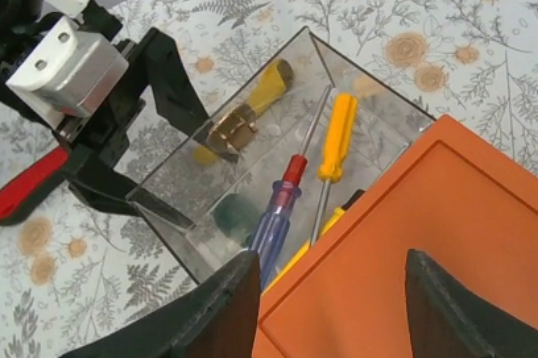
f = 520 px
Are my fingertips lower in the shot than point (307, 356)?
no
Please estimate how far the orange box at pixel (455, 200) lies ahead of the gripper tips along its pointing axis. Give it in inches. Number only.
3.3
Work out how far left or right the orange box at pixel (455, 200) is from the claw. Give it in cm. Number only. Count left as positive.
-6.0
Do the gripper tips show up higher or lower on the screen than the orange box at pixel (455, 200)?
lower
